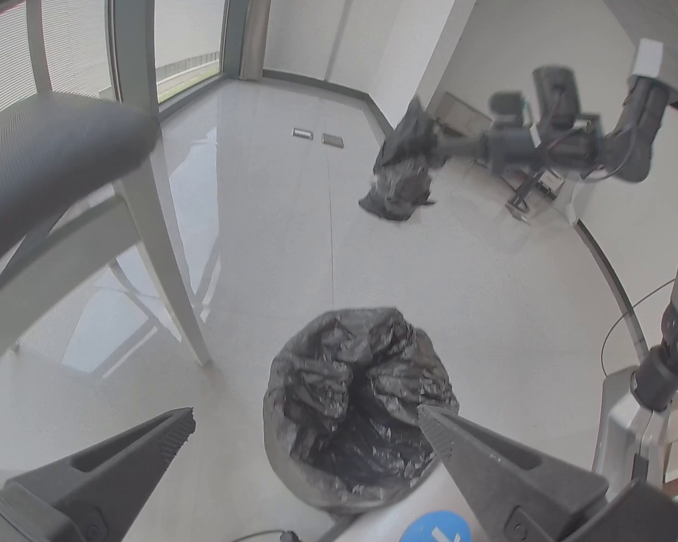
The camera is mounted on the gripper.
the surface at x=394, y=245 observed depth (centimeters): 84.0
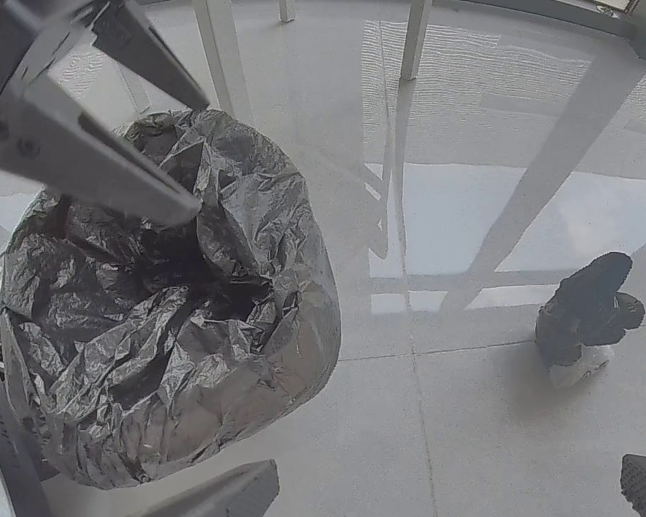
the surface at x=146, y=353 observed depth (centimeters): 21.0
